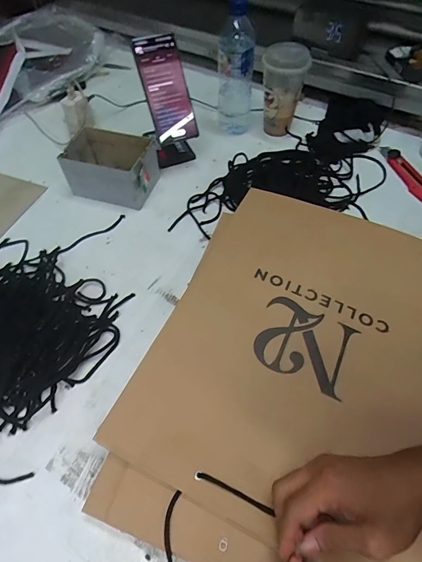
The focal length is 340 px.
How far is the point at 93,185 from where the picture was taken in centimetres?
59.7

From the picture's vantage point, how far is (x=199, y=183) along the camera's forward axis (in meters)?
0.653

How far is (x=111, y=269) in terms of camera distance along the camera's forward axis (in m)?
0.544

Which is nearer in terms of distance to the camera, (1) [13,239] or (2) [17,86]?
(1) [13,239]

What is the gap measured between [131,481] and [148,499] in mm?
24

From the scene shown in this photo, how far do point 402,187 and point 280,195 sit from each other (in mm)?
249

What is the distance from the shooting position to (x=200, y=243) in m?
0.570

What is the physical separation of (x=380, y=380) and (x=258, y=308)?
0.170 m

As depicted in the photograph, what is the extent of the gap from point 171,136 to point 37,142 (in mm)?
332

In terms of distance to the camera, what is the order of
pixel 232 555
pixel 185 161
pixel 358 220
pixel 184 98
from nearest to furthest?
pixel 232 555
pixel 358 220
pixel 184 98
pixel 185 161

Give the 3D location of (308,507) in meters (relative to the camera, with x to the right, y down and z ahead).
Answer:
(0.081, 0.188, 0.285)

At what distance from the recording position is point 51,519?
0.363m

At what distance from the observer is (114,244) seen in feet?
1.877

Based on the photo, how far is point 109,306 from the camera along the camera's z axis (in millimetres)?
503

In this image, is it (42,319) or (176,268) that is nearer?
(42,319)

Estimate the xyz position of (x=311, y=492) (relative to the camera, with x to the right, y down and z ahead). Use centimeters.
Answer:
(8.4, 17.6, 28.7)

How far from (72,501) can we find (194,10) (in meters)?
1.164

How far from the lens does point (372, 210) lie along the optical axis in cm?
60.1

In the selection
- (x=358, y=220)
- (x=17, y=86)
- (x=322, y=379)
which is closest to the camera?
(x=322, y=379)

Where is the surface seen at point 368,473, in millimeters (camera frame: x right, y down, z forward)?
(134, 165, 294)

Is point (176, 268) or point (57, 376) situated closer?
point (57, 376)

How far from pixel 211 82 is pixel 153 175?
1.343ft

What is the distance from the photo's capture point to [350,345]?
0.436m
